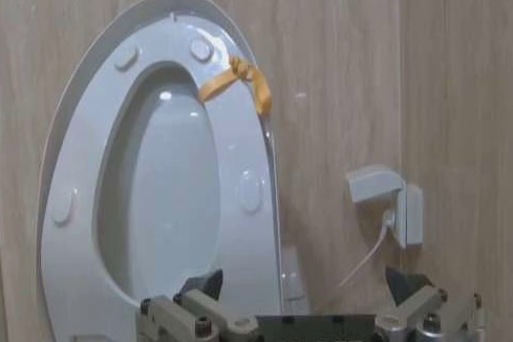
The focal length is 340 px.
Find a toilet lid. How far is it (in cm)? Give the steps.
Pixel: (157, 179)
Endpoints: (40, 192), (272, 143)
Size in pixels = √((272 − 40)² + (192 − 143)²) = 237 px
Physical size ≈ 38.4 cm
Distance = focal length × physical size / size in pixels = 340 × 38.4 / 237 = 55.1 cm
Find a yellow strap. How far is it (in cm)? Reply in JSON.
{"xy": [243, 70], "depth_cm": 52.9}
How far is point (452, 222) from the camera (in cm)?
55.9
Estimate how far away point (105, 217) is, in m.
0.546
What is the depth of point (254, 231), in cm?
46.0
